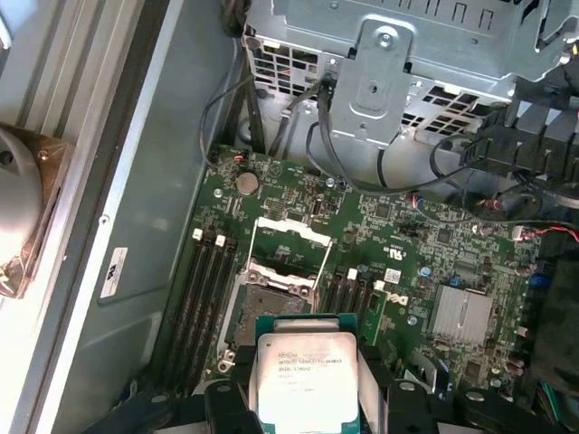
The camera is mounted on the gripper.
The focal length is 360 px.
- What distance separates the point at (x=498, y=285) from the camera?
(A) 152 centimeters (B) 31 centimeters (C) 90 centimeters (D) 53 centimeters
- B
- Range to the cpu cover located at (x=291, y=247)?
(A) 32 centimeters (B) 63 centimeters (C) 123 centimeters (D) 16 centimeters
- A
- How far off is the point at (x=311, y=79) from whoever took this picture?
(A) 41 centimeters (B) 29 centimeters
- B
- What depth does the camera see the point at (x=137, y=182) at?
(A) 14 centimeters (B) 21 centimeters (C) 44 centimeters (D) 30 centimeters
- B
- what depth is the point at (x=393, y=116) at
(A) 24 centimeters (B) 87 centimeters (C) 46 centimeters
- A
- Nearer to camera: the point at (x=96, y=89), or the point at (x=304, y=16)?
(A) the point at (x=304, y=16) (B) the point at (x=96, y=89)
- A
